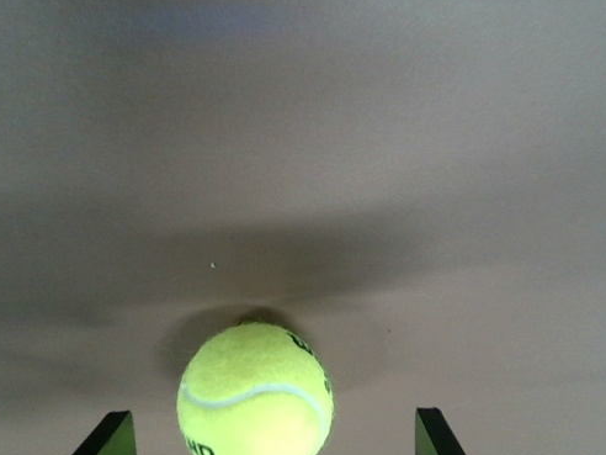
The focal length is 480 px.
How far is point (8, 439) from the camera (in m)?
0.26
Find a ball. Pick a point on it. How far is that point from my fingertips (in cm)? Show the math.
Where the fingertips would meet: pixel (275, 418), depth ≈ 16.4 cm
Ball: pixel (256, 407), depth ≈ 18.0 cm
Forward = object depth - fingertip depth = 18.0 - 16.4 = 1.6 cm
Right of the fingertips ≈ -0.8 cm
Down from the fingertips ≈ 0.2 cm
Total distance = sqrt(forward^2 + right^2 + down^2) = sqrt(1.6^2 + (-0.8)^2 + 0.2^2) = 1.8 cm
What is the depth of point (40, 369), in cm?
23.1
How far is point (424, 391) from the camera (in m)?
0.26
